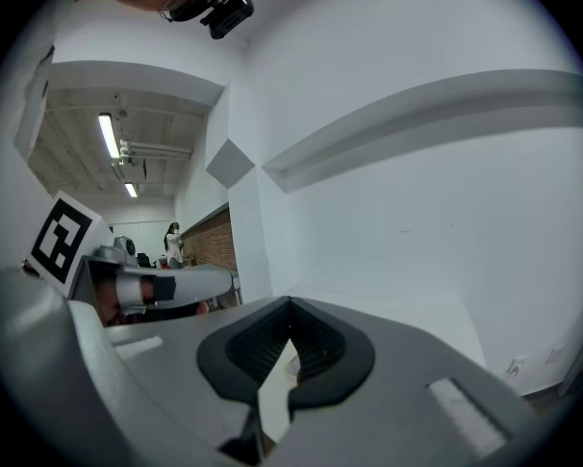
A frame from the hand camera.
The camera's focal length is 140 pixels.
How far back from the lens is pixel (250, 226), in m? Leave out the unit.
0.803

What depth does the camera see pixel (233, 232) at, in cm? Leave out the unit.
97.5

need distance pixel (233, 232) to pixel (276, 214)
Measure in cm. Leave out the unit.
38.7

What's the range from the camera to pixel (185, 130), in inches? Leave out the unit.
77.7

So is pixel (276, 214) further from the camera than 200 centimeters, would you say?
No

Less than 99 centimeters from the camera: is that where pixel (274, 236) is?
Yes

